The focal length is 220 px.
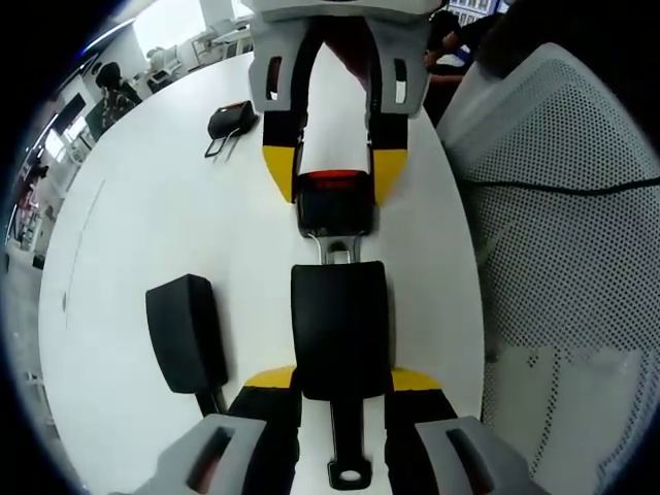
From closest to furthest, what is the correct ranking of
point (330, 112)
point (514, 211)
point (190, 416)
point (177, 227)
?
point (190, 416)
point (514, 211)
point (177, 227)
point (330, 112)

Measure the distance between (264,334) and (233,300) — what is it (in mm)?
33

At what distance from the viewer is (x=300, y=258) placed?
148 millimetres

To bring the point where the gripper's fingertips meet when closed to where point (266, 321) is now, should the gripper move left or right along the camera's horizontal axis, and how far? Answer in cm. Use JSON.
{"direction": "left", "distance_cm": 5.1}

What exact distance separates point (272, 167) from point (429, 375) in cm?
17.1

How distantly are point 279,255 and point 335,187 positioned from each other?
0.197 feet

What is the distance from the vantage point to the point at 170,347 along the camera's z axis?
10.1cm

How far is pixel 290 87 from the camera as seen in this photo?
9.1 centimetres

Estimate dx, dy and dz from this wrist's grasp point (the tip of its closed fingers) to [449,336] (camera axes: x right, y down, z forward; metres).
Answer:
(0.072, -0.009, 0.014)

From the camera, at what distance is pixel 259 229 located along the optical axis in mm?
155

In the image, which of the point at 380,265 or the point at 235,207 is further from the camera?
the point at 235,207

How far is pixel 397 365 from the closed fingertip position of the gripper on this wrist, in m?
0.036

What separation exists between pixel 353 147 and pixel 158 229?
8.07 inches

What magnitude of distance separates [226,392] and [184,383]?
0.032 metres

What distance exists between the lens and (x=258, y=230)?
155 mm

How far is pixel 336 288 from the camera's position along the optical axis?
110 mm

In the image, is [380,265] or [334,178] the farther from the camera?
[334,178]

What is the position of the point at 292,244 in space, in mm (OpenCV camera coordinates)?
(-33, -13, 151)

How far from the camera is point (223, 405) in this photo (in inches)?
4.51

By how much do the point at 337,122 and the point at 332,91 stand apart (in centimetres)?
8.0

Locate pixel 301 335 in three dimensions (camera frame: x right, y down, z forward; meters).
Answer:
(-0.019, 0.036, 0.105)

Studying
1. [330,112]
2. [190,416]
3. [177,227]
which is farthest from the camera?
[330,112]

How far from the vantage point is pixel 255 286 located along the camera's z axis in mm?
142

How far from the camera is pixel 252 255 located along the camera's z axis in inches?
5.86

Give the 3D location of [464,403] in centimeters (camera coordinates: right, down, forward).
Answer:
(9.0, 10.0, 11.4)

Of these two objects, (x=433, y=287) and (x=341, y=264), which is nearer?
(x=341, y=264)

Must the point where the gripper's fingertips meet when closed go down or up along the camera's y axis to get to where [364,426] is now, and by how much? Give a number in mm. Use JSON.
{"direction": "down", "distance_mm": 47}
